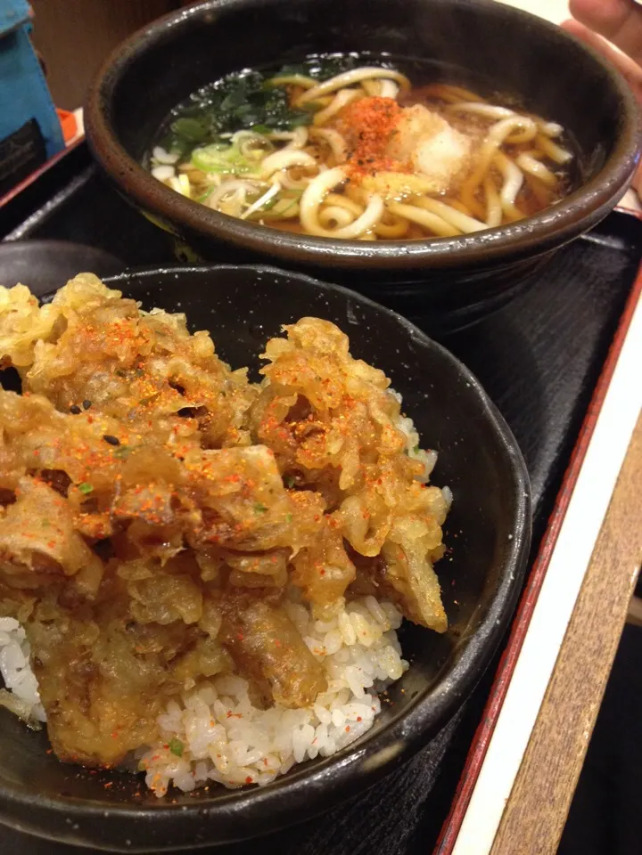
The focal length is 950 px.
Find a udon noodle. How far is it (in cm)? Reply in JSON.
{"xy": [374, 158], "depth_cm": 33.8}
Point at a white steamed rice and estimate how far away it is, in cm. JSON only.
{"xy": [282, 730], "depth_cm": 21.6}
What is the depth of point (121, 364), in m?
0.233
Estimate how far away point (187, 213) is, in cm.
26.2
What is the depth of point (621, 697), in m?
0.315
